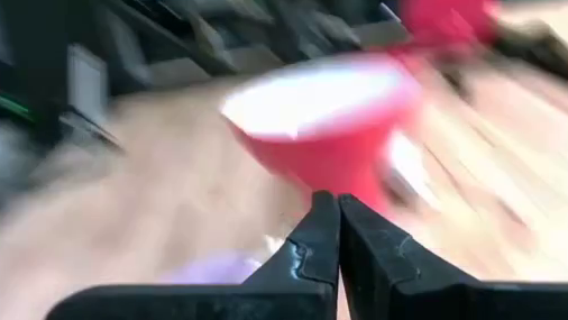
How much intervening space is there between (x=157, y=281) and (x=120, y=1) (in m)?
0.555

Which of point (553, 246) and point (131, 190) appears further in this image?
point (131, 190)

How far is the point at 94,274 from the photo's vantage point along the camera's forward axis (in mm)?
341

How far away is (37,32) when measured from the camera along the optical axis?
67.0 centimetres

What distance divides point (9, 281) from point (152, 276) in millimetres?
148

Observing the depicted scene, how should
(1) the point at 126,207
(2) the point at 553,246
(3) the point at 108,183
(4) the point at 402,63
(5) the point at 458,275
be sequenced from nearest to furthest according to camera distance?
(5) the point at 458,275
(2) the point at 553,246
(1) the point at 126,207
(3) the point at 108,183
(4) the point at 402,63

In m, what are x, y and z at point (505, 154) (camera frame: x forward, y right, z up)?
(0.375, 0.237, 0.006)

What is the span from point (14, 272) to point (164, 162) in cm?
20.5

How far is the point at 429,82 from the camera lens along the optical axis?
1.925 feet

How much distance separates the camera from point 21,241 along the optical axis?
1.348 feet

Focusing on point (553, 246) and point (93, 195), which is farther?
point (93, 195)

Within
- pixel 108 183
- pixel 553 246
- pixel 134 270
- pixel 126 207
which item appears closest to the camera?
pixel 553 246

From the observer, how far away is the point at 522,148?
1.236 ft

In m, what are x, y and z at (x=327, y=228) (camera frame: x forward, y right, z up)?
(0.080, 0.010, -0.015)

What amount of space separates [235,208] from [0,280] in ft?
0.747

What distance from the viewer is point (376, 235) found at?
7.6 centimetres

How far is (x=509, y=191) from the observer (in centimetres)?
32.4

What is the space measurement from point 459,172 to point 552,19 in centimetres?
75.2

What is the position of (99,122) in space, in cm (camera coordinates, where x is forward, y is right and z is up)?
(68.7, -33.9, 6.9)

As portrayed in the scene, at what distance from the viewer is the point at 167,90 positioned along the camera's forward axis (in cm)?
78.2

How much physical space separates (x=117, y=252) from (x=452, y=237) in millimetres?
307

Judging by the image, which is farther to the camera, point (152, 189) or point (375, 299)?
point (152, 189)

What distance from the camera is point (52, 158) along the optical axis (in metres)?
0.608
